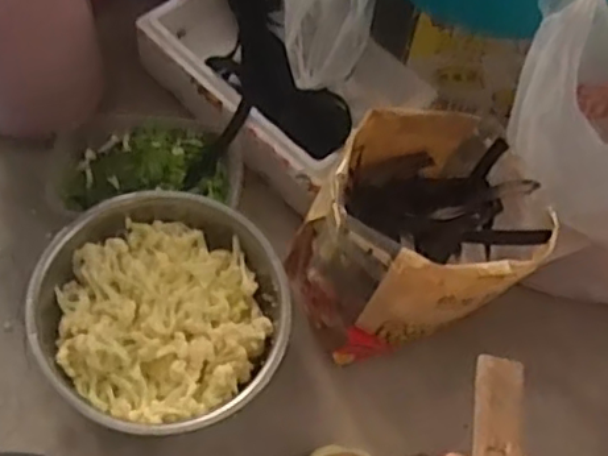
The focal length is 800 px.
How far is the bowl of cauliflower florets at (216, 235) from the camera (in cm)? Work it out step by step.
Opposite edges: (25, 312), (291, 312)
Real span: about 26.2 cm
Span in the image = 291 - 25 = 266 px
Depth = focal length * real span / span in the image = 800 * 26.2 / 266 = 78.8 cm
